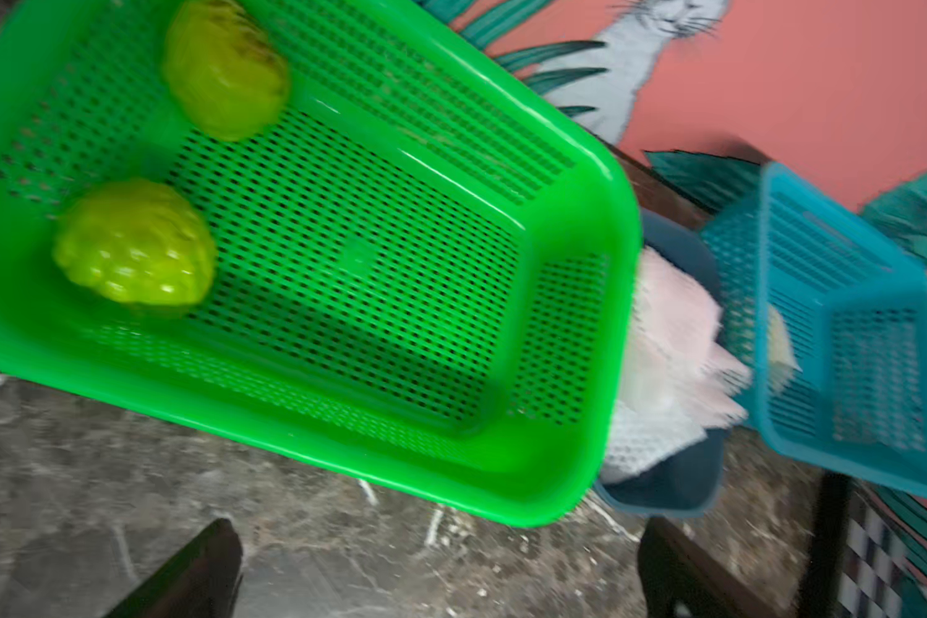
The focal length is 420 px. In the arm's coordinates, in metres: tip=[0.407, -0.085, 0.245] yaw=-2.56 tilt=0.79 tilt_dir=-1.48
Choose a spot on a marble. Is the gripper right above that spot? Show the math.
Marble: pixel (28, 496)
Going straight down, the gripper lands at: (325, 463)
Offset right in the image ~ -0.145 m
Offset up in the image ~ -0.021 m
Image right, in the arm's axes = (cos(yaw), sin(yaw)) = (cos(-2.56), sin(-2.56)) = (-0.836, -0.549)
Image up, in the arm's axes = (-sin(yaw), cos(yaw)) = (0.549, -0.836)
Move = offset right * image right + offset up * image up = -0.145 * (-0.836, -0.549) + (-0.021) * (0.549, -0.836) = (0.110, 0.097) m
Target = tip + move = (0.407, -0.085) + (0.110, 0.097) = (0.517, 0.012) m
Length of the move = sqrt(0.110**2 + 0.097**2) = 0.147 m
Lined up (within 0.02 m)? 0.147 >= 0.02, so no
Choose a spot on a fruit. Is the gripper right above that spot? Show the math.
Fruit: pixel (226, 73)
Going straight down, the gripper lands at: (325, 463)
Offset right in the image ~ -0.065 m
Offset up in the image ~ 0.200 m
Image right, in the arm's axes = (cos(yaw), sin(yaw)) = (cos(-2.56), sin(-2.56)) = (-0.836, -0.549)
Image up, in the arm's axes = (-sin(yaw), cos(yaw)) = (0.549, -0.836)
Move = offset right * image right + offset up * image up = -0.065 * (-0.836, -0.549) + 0.200 * (0.549, -0.836) = (0.164, -0.132) m
Target = tip + move = (0.407, -0.085) + (0.164, -0.132) = (0.571, -0.217) m
Length of the move = sqrt(0.164**2 + (-0.132)**2) = 0.211 m
Lined up (within 0.02 m)? 0.211 >= 0.02, so no
